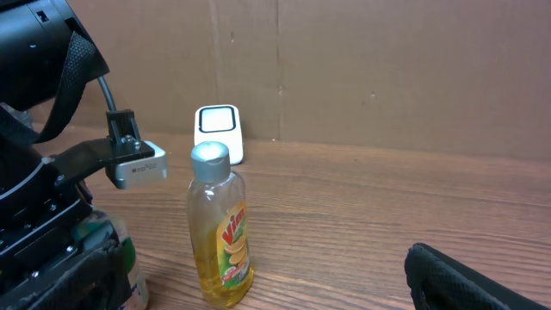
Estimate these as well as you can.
> which way to nudge the arm for the bottle at <217, 211>, left or right
(A) left
(B) right
(A)
> Find the depth of the bottle at <217, 211>.
(A) 9.2 in
(B) 19.1 in
(C) 13.3 in
(A)
